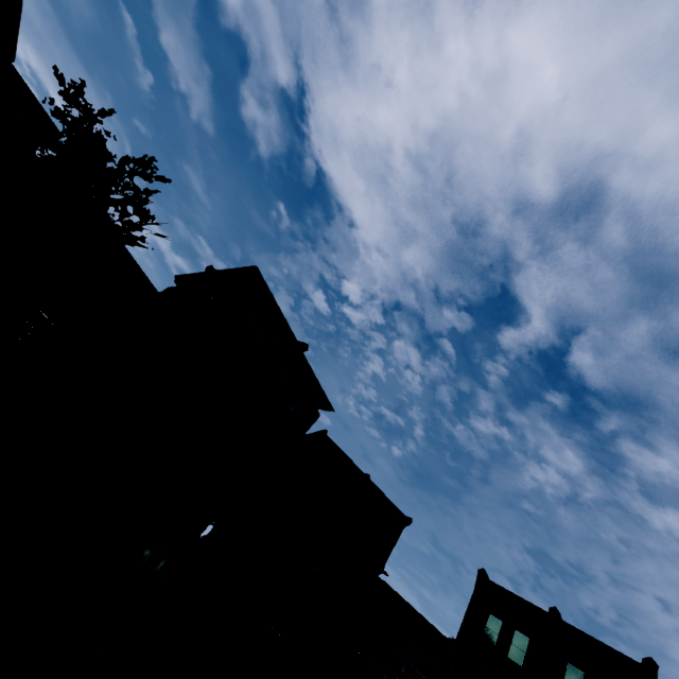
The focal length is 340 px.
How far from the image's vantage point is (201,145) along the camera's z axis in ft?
256

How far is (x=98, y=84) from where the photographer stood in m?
65.9

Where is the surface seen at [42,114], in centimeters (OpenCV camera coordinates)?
(-945, -719, 1082)

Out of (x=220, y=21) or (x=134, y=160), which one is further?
(x=220, y=21)

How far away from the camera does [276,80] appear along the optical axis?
79.3m

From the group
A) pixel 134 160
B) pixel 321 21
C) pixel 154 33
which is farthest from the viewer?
pixel 321 21

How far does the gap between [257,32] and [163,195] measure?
135ft

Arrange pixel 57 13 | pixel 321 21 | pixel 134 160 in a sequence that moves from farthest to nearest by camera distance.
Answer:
pixel 321 21
pixel 57 13
pixel 134 160

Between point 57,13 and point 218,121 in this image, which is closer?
point 57,13

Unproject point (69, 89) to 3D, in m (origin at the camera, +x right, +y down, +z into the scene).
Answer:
(-6.25, -5.78, 7.86)

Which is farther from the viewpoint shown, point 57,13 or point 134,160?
point 57,13

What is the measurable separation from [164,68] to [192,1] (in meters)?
13.6

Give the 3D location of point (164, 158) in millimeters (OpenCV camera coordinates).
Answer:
(-38780, -40194, 75438)

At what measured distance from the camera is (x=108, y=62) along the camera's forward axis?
6575 centimetres

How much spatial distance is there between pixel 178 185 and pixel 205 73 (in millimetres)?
23918

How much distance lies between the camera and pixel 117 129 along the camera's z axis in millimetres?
69500

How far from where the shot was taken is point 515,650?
23.8 metres

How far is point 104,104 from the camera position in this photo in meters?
67.2

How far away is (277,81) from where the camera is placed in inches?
3130

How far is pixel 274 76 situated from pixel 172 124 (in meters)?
26.0

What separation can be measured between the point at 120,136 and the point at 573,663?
99.6 meters

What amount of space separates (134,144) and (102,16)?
2075cm

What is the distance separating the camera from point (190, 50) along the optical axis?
71125 mm
